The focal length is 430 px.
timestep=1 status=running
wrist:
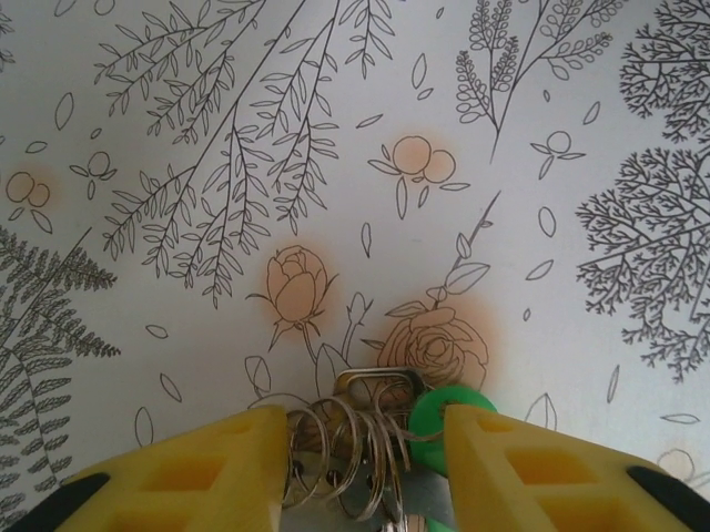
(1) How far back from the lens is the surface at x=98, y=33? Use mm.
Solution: 121 mm
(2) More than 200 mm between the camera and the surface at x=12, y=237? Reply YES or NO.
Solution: NO
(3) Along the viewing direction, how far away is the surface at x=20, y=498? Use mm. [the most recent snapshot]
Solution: 116 mm
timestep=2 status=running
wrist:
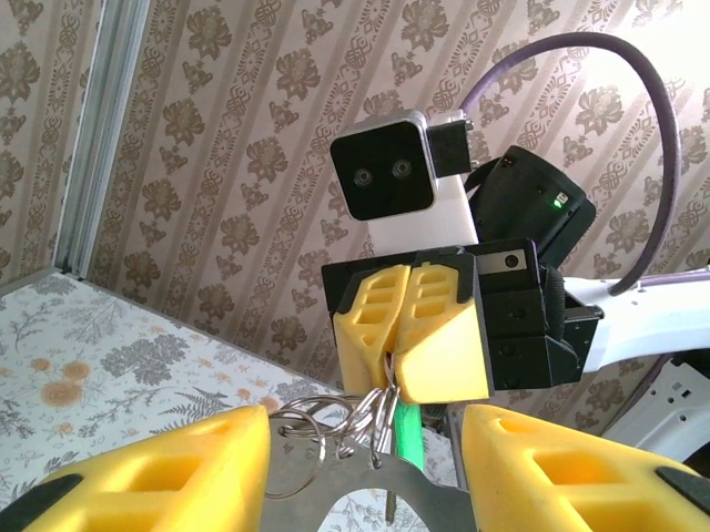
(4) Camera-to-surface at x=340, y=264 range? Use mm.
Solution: 211 mm
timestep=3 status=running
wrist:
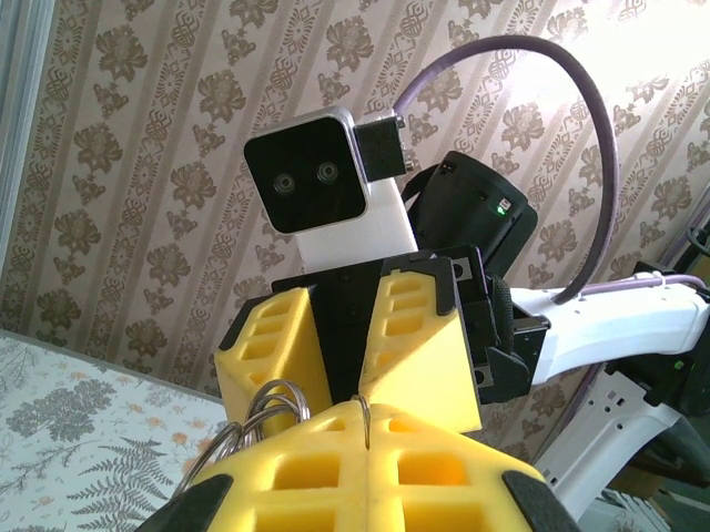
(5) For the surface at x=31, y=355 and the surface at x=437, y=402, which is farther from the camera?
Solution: the surface at x=31, y=355
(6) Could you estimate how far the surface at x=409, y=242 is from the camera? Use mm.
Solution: 183 mm
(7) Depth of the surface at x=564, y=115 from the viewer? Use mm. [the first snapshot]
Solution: 108 mm
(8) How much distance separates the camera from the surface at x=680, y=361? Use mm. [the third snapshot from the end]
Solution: 102 mm
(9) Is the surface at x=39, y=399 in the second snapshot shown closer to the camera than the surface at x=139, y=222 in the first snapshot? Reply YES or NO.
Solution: NO
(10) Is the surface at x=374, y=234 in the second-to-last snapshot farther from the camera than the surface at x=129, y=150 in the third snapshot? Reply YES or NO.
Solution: NO
